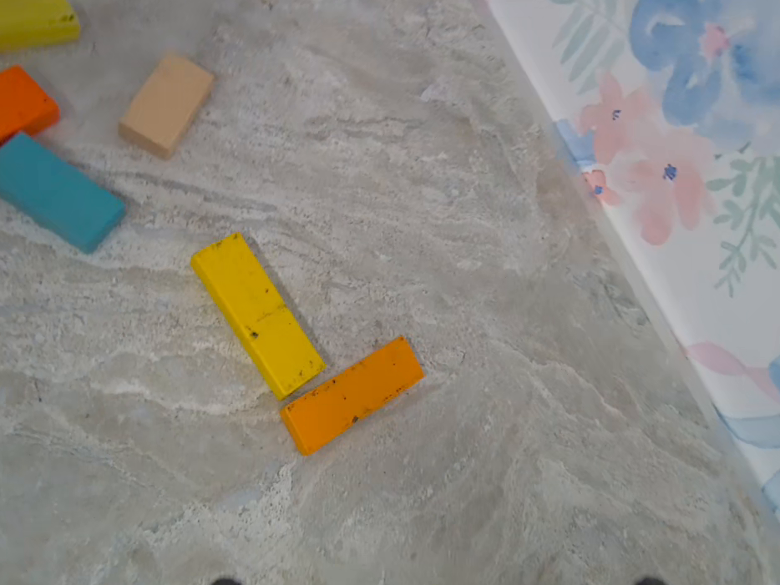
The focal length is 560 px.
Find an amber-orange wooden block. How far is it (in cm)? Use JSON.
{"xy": [352, 395], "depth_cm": 32.8}
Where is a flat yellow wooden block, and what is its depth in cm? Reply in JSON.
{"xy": [257, 315], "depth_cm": 31.5}
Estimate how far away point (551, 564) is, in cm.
37.3
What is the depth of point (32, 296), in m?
0.280
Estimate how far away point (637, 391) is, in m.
0.462
